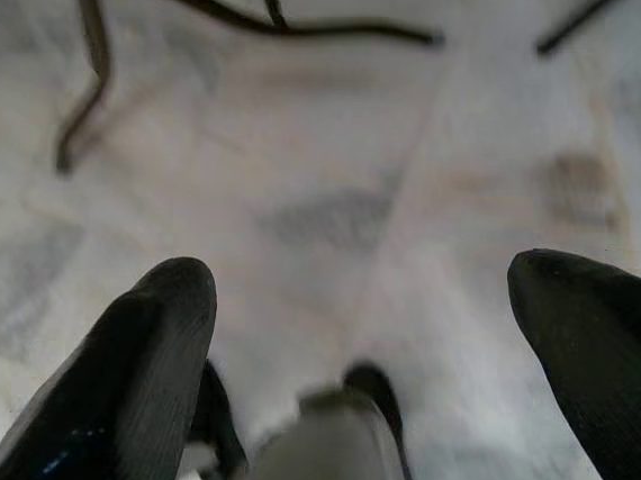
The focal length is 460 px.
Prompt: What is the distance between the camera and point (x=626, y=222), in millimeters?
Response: roughly 584 mm

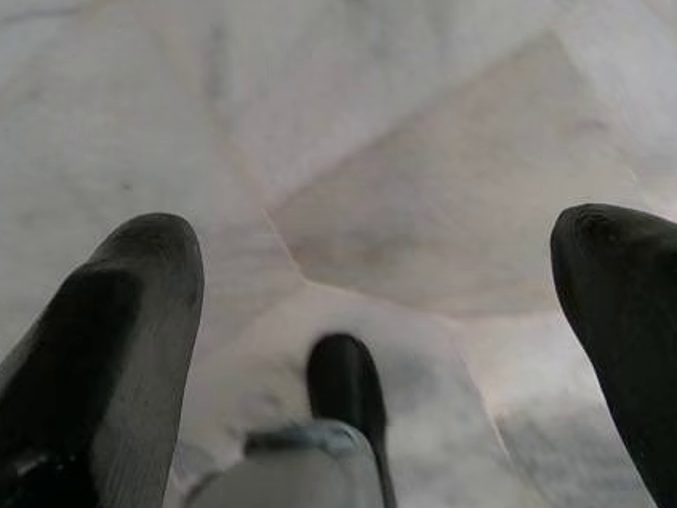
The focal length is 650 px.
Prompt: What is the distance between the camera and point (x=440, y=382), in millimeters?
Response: roughly 663 mm

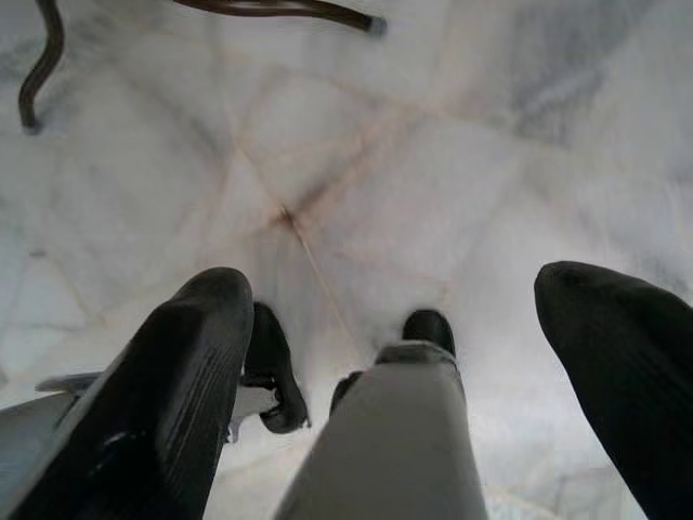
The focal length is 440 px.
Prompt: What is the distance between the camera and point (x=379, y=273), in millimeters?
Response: roughly 632 mm

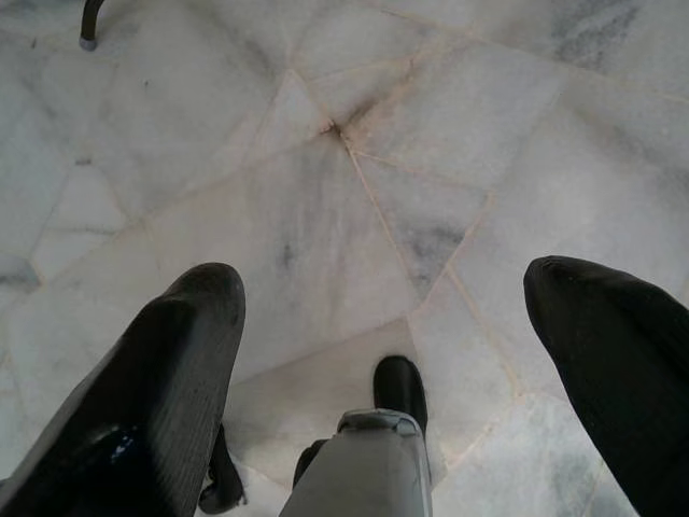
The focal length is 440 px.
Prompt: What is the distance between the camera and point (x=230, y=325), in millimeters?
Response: roughly 92 mm

